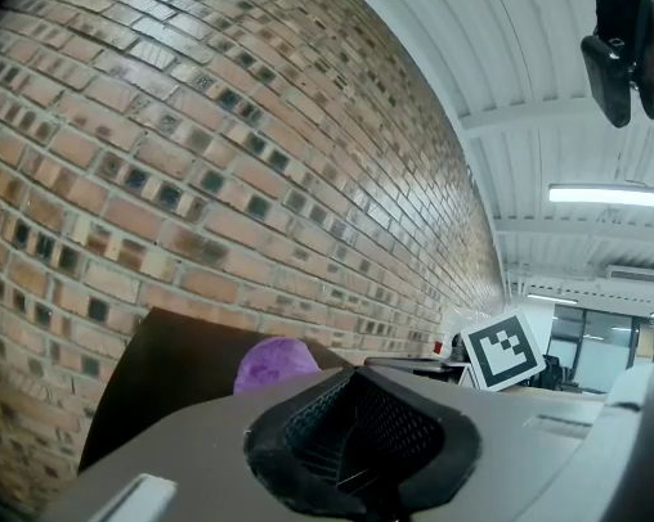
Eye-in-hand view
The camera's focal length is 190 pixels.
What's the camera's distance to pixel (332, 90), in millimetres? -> about 475 mm
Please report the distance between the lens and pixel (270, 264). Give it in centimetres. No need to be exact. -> about 44 cm
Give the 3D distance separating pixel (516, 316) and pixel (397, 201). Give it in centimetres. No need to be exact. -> about 63 cm
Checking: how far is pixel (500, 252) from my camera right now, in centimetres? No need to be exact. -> about 246 cm
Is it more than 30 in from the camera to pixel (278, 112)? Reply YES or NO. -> NO
